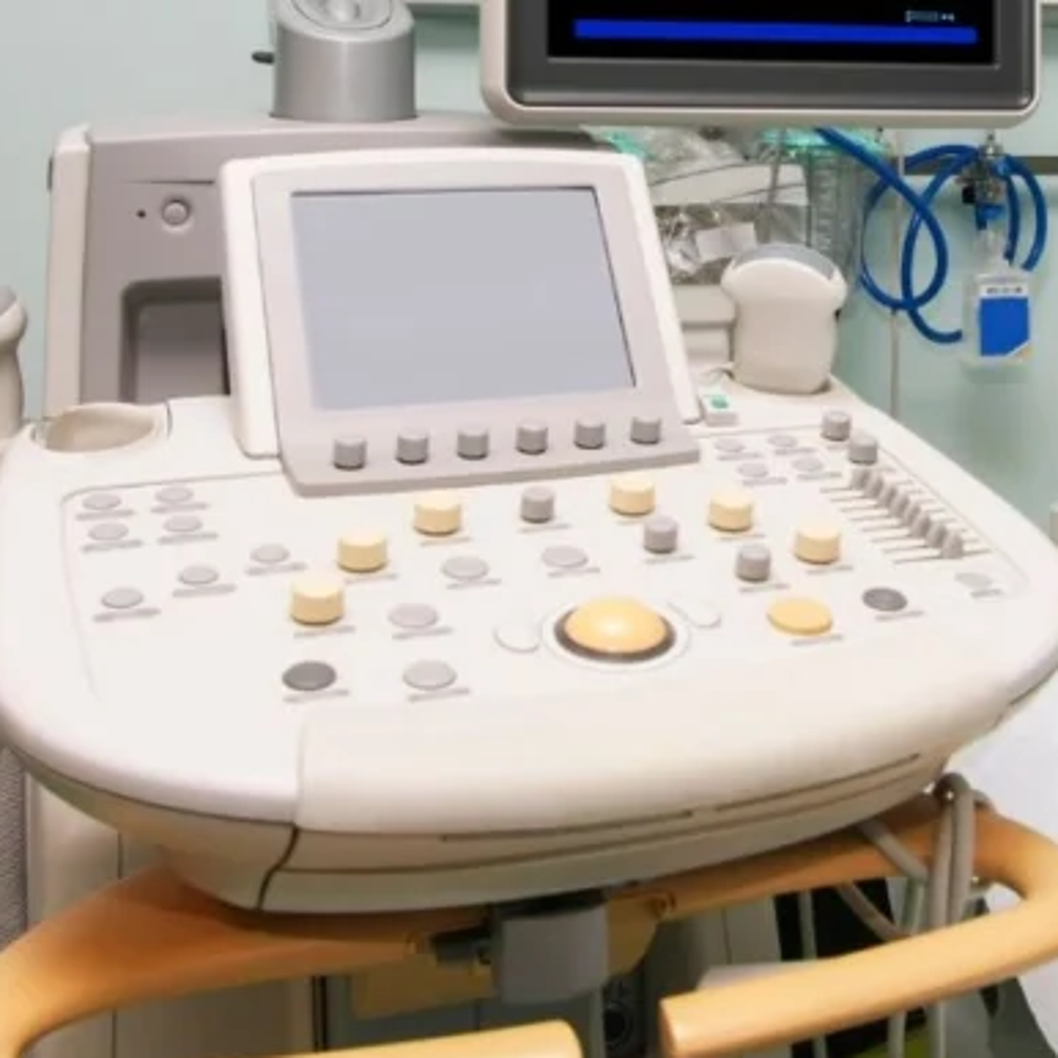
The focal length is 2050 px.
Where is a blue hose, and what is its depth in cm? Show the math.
Position in the image: (914, 228)
Opposite edges: (914, 157), (927, 338)
Apparent size = sqrt((927 - 914)**2 + (338 - 157)**2) = 181 px
Physical size ~ 21.1 cm
Distance = focal length * physical size / apparent size = 2050 * 21.1 / 181 = 239.0 cm
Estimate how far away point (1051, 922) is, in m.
1.236
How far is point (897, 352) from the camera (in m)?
2.451
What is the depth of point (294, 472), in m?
1.338
